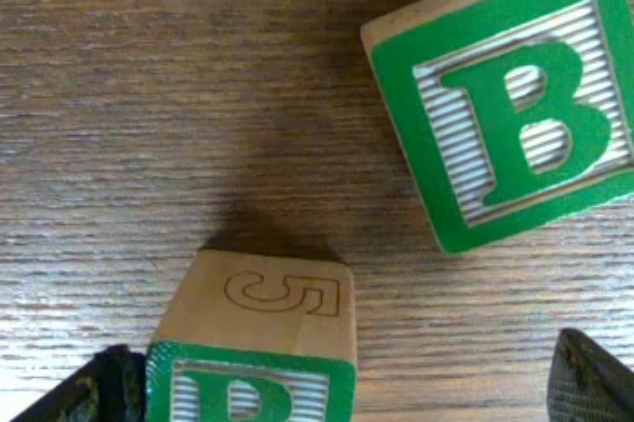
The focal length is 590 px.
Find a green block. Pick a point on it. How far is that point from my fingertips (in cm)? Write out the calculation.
Where the fingertips would meet: pixel (322, 376), depth ~ 9.5 cm
Green block: pixel (248, 410), depth ~ 8.5 cm
Forward = object depth - fingertip depth = 8.5 - 9.5 = -1.0 cm
Right of the fingertips ~ -1.1 cm
Down from the fingertips ~ 0.2 cm
Straight-line distance = sqrt(forward**2 + right**2 + down**2) = sqrt((-1.0)**2 + (-1.1)**2 + 0.2**2) = 1.5 cm
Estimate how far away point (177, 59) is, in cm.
10.2
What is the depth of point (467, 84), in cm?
7.1
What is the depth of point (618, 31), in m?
0.069
